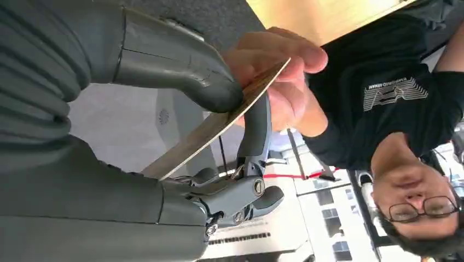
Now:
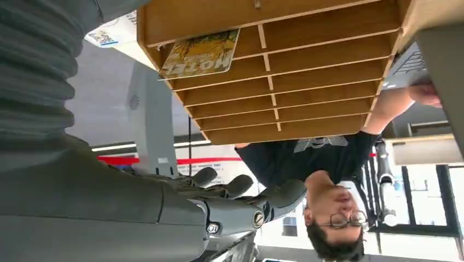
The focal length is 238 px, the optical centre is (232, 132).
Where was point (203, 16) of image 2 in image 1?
out of view
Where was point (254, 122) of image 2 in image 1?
out of view
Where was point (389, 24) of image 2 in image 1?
out of view
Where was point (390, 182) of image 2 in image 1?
out of view
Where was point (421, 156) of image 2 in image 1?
out of view
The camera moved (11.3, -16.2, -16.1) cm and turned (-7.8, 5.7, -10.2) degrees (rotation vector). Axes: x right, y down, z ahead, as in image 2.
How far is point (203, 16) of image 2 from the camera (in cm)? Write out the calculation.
Match in image 1: out of view, so can't triangulate
Estimated depth: about 17.3 cm
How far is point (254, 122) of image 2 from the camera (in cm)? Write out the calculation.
Match in image 1: out of view, so can't triangulate
Estimated depth: about 27.0 cm
